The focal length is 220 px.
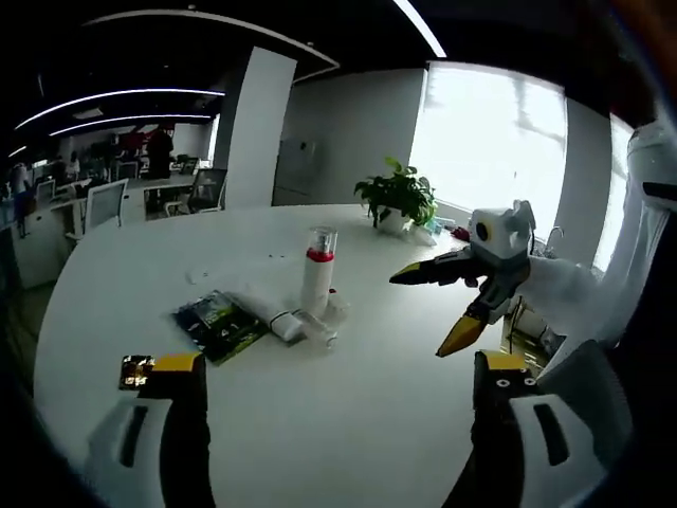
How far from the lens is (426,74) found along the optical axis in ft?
6.299

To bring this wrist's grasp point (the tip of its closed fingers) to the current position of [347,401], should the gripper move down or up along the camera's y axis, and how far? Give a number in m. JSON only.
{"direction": "down", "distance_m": 0.143}

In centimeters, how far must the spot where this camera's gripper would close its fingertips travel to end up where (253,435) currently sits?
18.8

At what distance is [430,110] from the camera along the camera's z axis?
6.777 feet

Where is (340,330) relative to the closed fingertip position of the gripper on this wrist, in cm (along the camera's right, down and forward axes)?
(-0.2, 8.6, 25.5)

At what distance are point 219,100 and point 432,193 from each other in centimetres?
602.9

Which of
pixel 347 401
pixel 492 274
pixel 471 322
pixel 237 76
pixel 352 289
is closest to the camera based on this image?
pixel 471 322

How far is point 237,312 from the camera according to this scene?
0.360 meters

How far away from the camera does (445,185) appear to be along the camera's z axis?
218.0cm

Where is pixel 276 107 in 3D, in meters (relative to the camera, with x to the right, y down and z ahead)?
(-0.880, -1.957, 2.420)

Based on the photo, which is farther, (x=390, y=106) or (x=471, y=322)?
(x=390, y=106)

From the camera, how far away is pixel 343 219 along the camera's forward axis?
1159 millimetres

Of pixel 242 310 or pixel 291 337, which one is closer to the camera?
pixel 291 337

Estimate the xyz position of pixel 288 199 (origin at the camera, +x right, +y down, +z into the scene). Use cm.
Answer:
(-94.0, -94.4, 371.6)

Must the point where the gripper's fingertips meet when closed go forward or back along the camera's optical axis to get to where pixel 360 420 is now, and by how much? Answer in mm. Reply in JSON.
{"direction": "forward", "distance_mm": 95}

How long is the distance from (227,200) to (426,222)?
8.043 feet

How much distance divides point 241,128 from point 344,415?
2.959m

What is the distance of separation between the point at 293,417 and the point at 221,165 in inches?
119.59

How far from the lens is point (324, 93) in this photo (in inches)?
114.31

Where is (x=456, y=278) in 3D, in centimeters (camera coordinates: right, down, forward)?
(15.8, 3.5, 27.8)

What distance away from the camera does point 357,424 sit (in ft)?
0.698

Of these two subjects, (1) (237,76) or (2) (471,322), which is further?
(1) (237,76)

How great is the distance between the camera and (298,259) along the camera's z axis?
2.023 feet

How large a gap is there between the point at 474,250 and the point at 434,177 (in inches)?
91.82

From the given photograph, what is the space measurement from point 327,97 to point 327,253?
3.528 meters

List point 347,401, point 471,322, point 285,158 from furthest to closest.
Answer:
point 285,158, point 347,401, point 471,322

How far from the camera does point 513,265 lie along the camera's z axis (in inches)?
8.04
